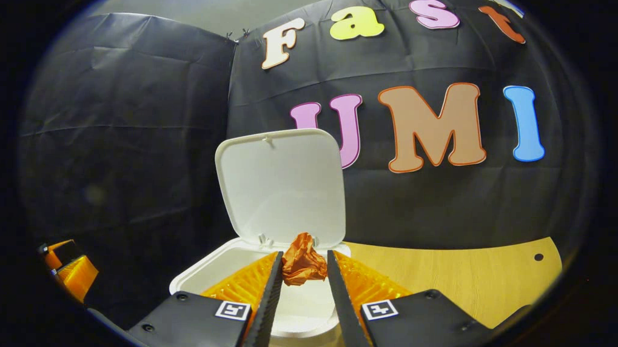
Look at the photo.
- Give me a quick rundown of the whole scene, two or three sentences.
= A gripper with orange fingers is holding a crumpled copper-coloured item in front of an open white hinged-lid container. The container sits on a light wooden surface. Behind it is a black backdrop with colourful letters on it.
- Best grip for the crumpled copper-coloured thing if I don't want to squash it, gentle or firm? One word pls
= Gentle
- Estimate how far from the lens the spot at pixel [261, 108] is. Report lengths in mm.
= 898
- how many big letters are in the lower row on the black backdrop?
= There are three letters in the lower row.
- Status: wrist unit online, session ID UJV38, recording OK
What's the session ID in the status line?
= Session ID is UJV38
